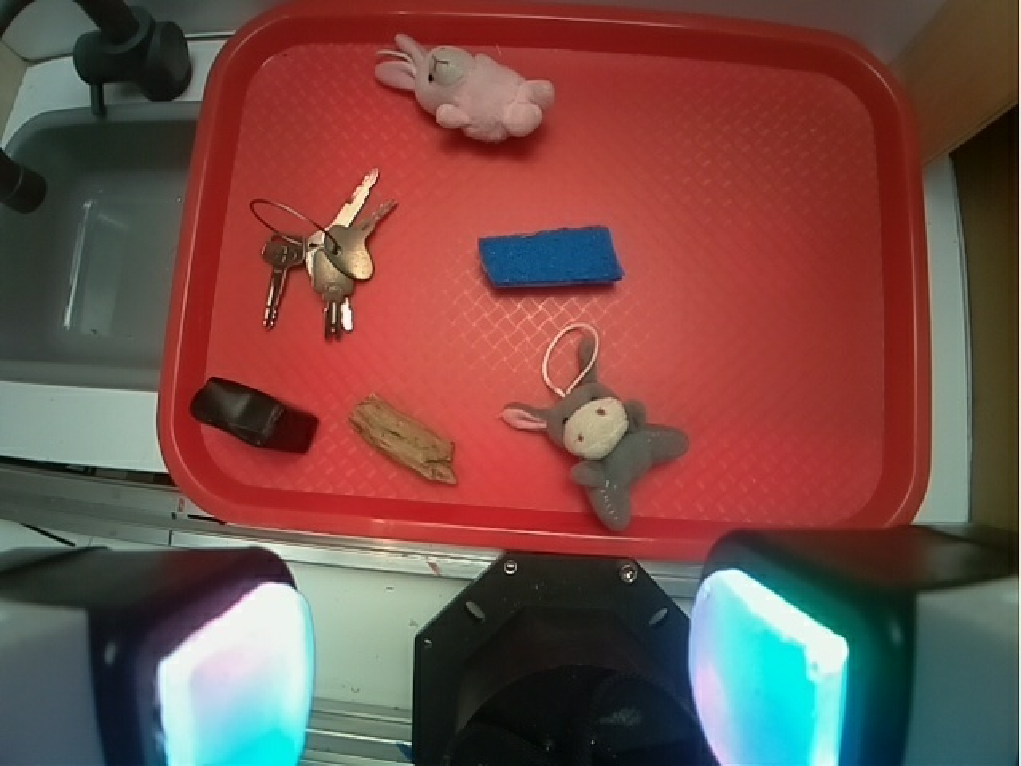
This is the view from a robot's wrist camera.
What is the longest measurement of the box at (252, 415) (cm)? 6.1 centimeters, roughly.
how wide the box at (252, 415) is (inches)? roughly 1.0 inches
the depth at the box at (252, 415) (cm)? About 24.1 centimeters.
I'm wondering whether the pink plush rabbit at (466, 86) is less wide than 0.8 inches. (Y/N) N
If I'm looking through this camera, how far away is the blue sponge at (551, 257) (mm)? Roughly 270 millimeters.
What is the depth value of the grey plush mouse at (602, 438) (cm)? The camera is 24.1 centimeters from the grey plush mouse at (602, 438).
